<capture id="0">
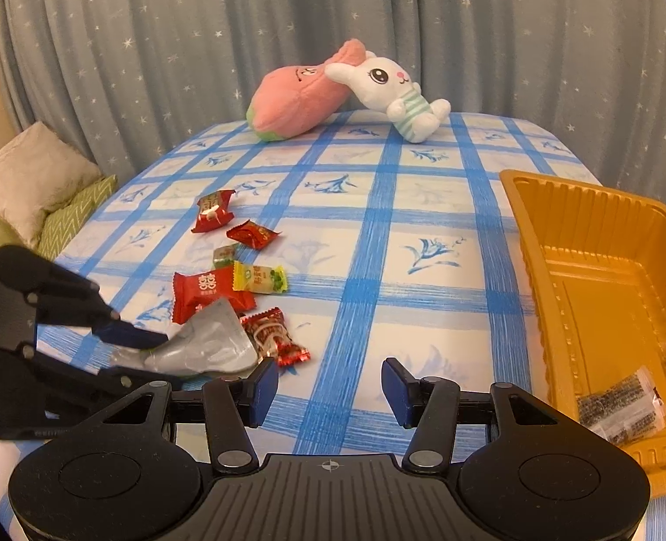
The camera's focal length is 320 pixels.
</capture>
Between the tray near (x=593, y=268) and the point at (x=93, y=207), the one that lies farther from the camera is the point at (x=93, y=207).
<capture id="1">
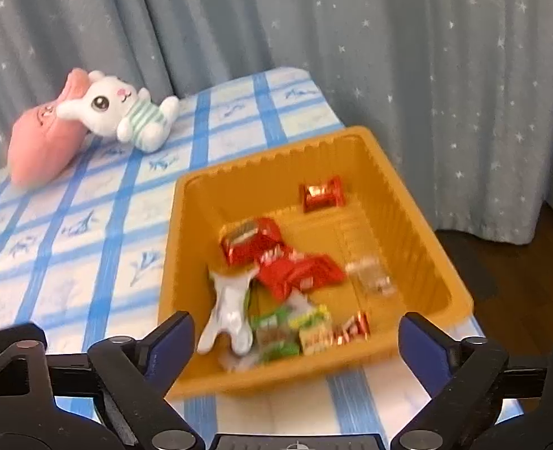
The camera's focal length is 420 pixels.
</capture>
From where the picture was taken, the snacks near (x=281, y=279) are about 36 centimetres away.
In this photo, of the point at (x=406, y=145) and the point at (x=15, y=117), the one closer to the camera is the point at (x=15, y=117).
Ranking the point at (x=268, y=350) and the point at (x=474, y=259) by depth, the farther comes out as the point at (x=474, y=259).
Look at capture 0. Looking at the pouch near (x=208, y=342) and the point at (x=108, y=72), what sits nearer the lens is the pouch near (x=208, y=342).
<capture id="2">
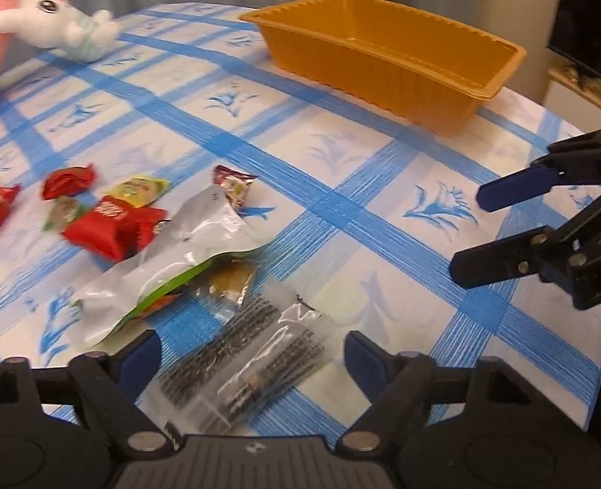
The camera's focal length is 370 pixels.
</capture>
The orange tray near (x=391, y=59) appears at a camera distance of 26 centimetres.
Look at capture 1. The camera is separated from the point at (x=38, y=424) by 6 centimetres.
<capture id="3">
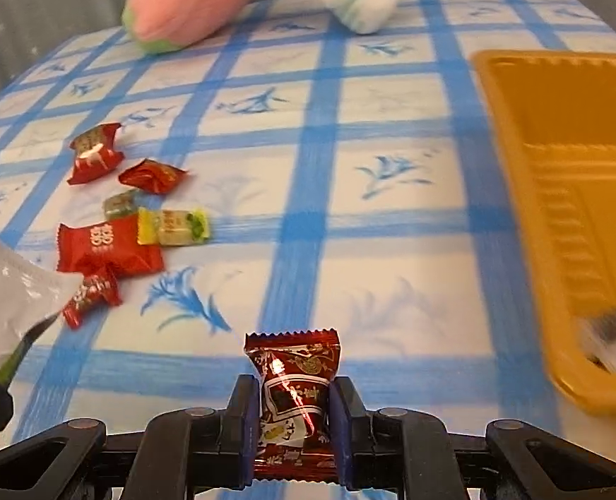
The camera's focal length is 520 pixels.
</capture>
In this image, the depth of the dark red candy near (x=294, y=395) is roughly 13 centimetres.
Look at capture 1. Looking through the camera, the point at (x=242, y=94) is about 77 centimetres away.
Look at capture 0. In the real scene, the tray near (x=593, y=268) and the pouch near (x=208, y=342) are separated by 34 centimetres, point to point.
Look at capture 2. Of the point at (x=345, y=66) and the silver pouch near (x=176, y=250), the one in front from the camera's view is the silver pouch near (x=176, y=250).
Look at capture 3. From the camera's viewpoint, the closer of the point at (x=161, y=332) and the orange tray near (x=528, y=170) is the orange tray near (x=528, y=170).
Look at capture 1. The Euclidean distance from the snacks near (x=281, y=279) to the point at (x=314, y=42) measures 69 centimetres.
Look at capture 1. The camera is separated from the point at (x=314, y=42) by 88 centimetres.
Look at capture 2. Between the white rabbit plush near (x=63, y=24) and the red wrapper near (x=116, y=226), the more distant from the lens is the white rabbit plush.
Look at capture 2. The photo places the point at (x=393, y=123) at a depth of 31 centimetres.
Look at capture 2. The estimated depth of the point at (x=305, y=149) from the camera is 28 centimetres.
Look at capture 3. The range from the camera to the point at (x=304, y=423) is 13 centimetres.
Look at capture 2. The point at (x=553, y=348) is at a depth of 17 centimetres.
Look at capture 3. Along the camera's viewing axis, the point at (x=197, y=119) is 45 centimetres out.
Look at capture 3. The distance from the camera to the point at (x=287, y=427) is 13 centimetres.
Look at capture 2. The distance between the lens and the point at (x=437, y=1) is 102 centimetres.
